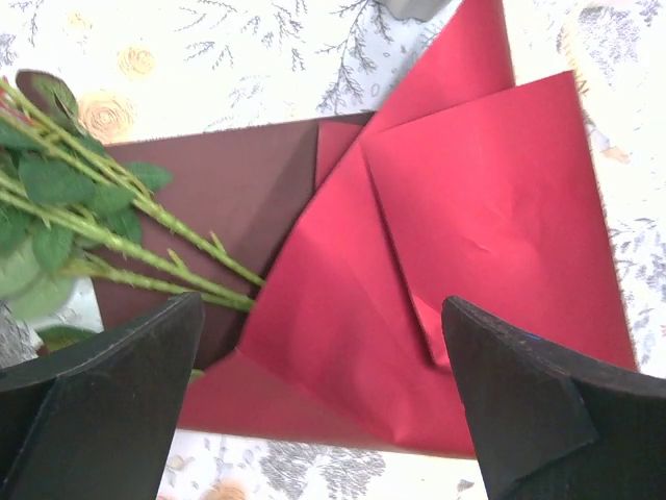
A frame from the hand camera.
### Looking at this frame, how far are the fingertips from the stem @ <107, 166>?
16 centimeters

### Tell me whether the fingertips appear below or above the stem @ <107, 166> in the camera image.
below

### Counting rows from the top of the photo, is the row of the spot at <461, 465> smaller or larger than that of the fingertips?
larger

